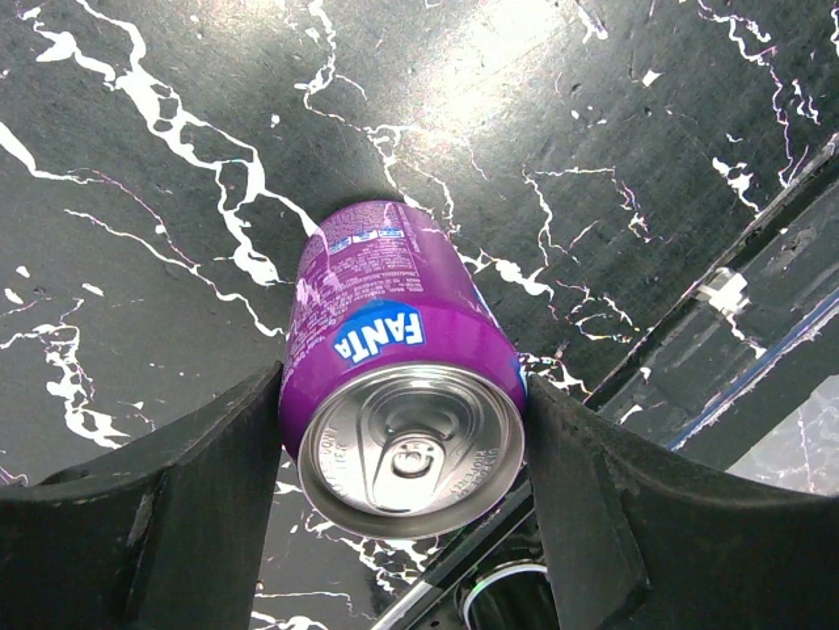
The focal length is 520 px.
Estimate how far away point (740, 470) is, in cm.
33.9
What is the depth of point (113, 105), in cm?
17.5
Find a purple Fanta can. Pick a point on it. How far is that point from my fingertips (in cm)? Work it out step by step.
Where the fingertips would meet: pixel (403, 383), depth: about 14.9 cm
Purple Fanta can: pixel (403, 394), depth: about 11.1 cm
Ahead = object depth - fingertip depth = 11.1 - 14.9 = -3.8 cm
Right of the fingertips: about 0.0 cm
Down from the fingertips: about -0.3 cm
Total distance = sqrt(ahead^2 + right^2 + down^2) = sqrt((-3.8)^2 + 0.0^2 + (-0.3)^2) = 3.8 cm
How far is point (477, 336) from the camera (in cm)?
11.9
